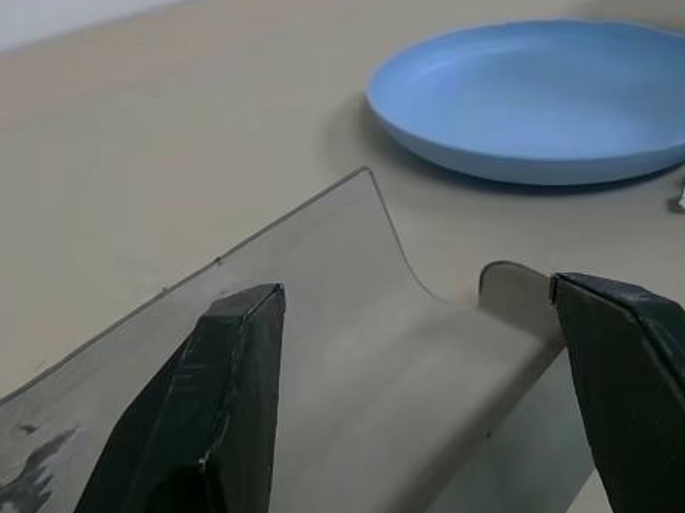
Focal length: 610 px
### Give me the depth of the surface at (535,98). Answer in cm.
33.1 cm

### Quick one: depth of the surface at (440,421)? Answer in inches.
6.9 in

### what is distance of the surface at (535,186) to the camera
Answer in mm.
267 mm

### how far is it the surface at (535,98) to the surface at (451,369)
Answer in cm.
20.1 cm

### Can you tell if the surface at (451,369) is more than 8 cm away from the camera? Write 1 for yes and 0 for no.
1

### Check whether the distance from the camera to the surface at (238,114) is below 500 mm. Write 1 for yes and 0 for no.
1

